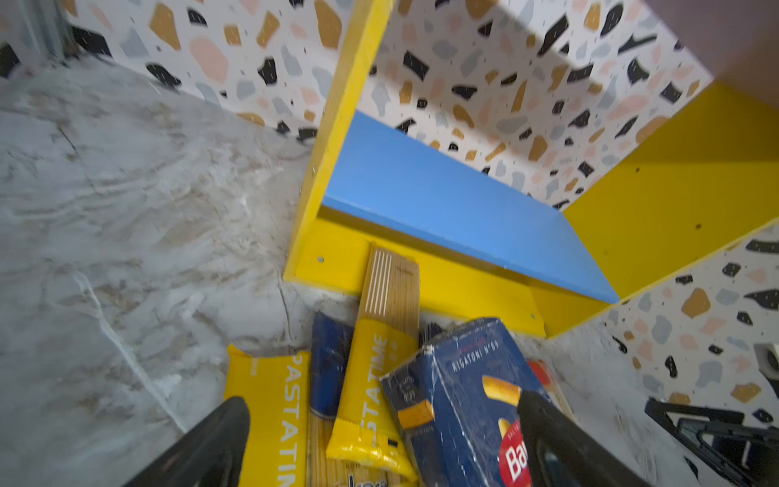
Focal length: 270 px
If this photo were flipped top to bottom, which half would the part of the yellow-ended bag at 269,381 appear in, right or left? Left.
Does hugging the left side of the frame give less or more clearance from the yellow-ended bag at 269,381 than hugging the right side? Less.
